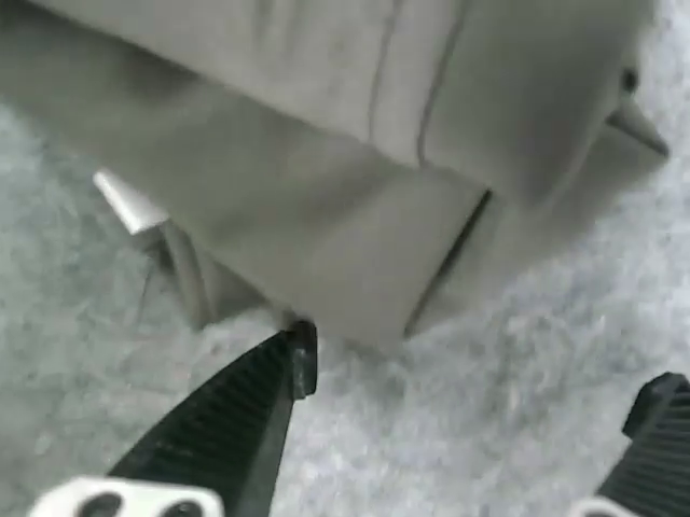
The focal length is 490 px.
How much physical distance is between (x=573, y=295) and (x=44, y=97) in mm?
164

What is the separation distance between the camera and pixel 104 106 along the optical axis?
12.6 cm

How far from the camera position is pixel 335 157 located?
0.133 meters

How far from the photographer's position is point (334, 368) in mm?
162

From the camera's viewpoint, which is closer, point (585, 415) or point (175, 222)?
point (175, 222)

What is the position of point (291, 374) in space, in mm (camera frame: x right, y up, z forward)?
(-12, -29, 119)

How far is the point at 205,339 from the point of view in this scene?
0.155 m

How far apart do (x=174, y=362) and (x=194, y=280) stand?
0.103ft

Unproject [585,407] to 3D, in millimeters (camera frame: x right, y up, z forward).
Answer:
(86, -54, 171)

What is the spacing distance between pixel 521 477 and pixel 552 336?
59 mm

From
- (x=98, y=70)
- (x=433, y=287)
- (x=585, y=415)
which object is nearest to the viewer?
(x=98, y=70)

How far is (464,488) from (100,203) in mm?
158

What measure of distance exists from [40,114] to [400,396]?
136 millimetres

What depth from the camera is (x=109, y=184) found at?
13.2cm

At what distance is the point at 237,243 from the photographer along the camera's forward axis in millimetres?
136

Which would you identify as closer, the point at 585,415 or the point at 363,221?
the point at 363,221

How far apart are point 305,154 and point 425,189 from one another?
3.4 cm

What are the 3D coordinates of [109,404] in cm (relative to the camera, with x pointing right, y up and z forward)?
(-7.5, -4.9, 16.1)

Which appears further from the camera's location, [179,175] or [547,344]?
[547,344]

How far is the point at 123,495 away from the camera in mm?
71

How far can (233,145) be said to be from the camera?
0.427ft

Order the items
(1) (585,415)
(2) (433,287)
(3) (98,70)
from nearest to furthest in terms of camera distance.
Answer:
1. (3) (98,70)
2. (2) (433,287)
3. (1) (585,415)

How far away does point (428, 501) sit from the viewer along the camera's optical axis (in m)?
0.183
